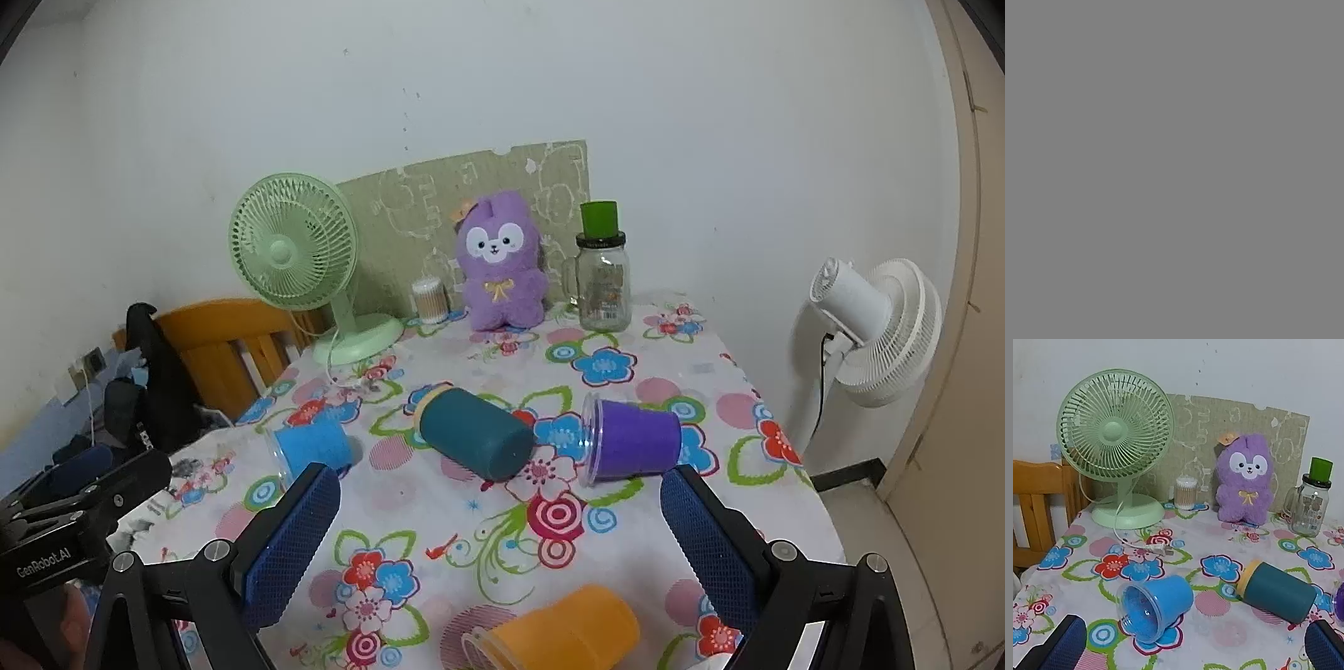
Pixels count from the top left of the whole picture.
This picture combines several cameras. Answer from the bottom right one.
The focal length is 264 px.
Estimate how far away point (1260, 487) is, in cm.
59.3
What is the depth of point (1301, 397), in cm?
56.9
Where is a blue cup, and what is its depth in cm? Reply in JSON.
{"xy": [1155, 605], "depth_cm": 28.1}
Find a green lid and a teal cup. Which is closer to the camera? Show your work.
Green lid: at (1320, 469), depth: about 53.1 cm
Teal cup: at (1278, 592), depth: about 34.5 cm
Depths: 34.5 < 53.1
Answer: teal cup
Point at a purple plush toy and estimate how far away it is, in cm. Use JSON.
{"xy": [1245, 478], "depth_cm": 58.3}
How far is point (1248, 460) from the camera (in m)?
0.588
